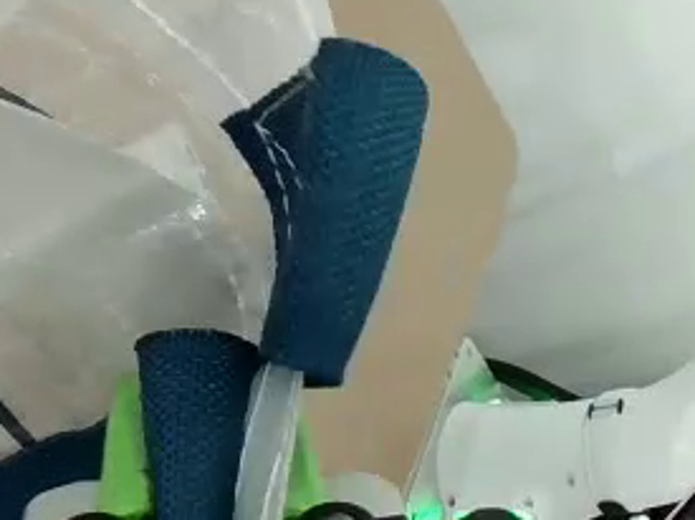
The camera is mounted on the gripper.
Quick one: depth of the spot at 423,278, in cm? Number only.
63.2
Depth reading at the spot at 665,208, in cm? Number only.
143.8
Give the depth of the spot at 648,150 relative to the camera. In cm, please. Number only.
139.5
Can you tell how far the spot at 489,253 is from the camera, in cm? Number only.
72.3
closest to cam between the spot at 420,31 and the spot at 577,49?
spot at 420,31
How far do you reckon the spot at 577,49 is from the spot at 665,208, in cm? Number only.
30.7
